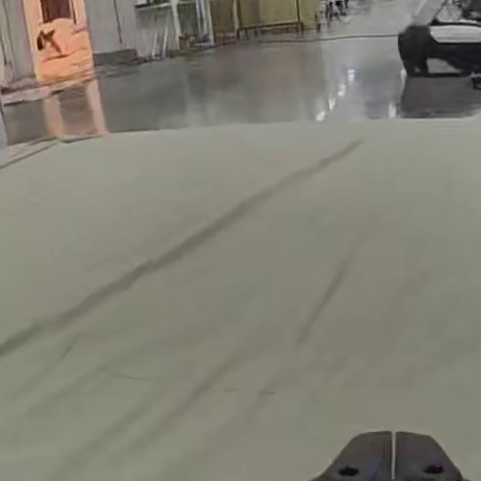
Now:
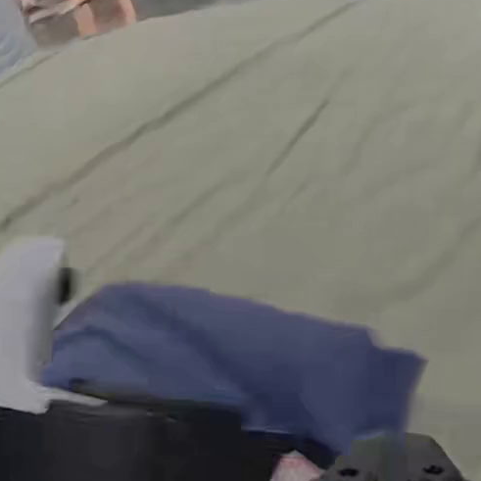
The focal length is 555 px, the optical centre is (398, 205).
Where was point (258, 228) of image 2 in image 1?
[297, 412]
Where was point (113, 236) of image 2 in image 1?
[123, 400]
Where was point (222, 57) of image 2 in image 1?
[222, 192]
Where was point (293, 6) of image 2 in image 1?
[291, 141]
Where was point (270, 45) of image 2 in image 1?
[274, 185]
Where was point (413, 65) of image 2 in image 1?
[433, 226]
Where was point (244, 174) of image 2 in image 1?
[270, 343]
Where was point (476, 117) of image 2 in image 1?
out of view
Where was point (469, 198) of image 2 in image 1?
out of view
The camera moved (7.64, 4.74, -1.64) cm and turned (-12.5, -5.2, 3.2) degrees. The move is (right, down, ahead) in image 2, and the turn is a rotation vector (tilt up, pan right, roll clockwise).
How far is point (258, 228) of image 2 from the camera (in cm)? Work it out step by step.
Match in image 1: (297, 412)
Lens distortion: too large to triangulate
Estimated depth ≈ 41.5 cm
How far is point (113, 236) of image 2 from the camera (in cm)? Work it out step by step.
Match in image 1: (123, 400)
Lens distortion: too large to triangulate
Estimated depth ≈ 43.6 cm
